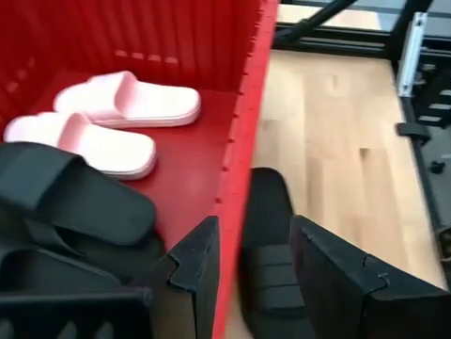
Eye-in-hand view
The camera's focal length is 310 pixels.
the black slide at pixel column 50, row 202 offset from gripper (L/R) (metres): left: 0.22
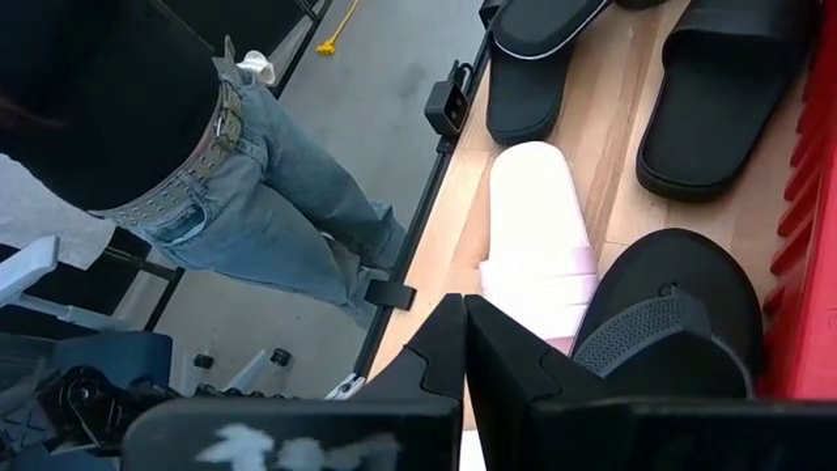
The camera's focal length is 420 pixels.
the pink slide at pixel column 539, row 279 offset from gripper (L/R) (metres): right: 0.09
